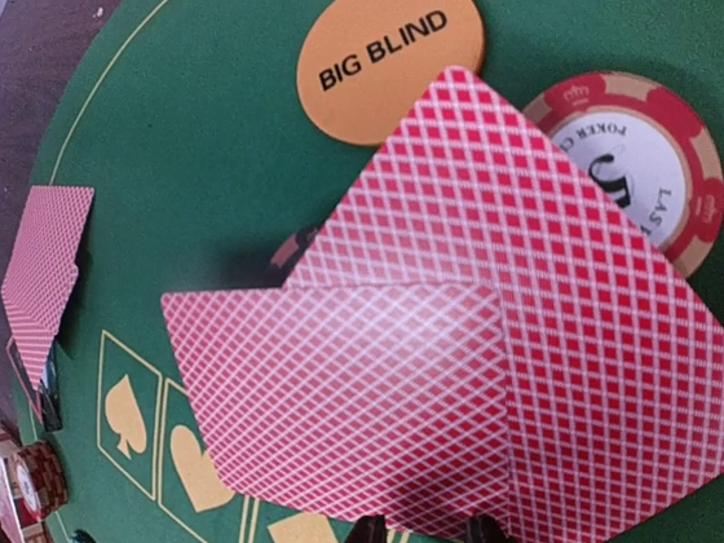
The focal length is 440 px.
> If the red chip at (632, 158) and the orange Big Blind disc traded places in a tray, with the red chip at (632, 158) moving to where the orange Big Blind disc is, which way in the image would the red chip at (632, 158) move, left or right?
Left.
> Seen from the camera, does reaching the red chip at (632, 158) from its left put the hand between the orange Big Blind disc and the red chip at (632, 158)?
Yes.
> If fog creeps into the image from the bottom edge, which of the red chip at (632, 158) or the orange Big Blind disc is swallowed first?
The red chip.
